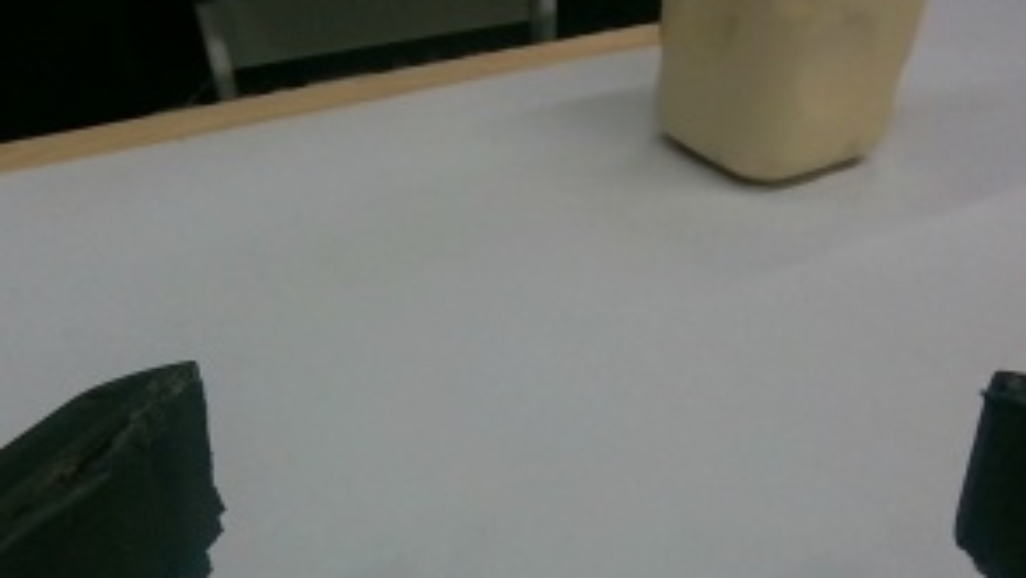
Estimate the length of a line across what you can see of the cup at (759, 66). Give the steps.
True size ~ 9.6 cm
Edge pixels: (660, 66), (901, 66)
Apparent size = 901 - 660 = 241 px
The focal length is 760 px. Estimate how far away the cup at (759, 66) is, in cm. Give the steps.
Depth = focal length * true size / apparent size = 760 * 9.6 / 241 = 30.3 cm
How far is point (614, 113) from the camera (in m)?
0.384
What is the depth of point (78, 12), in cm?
138.2
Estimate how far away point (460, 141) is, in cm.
36.3
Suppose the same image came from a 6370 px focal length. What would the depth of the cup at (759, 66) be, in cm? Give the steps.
Depth = focal length * true size / apparent size = 6370 * 9.6 / 241 = 253.7 cm
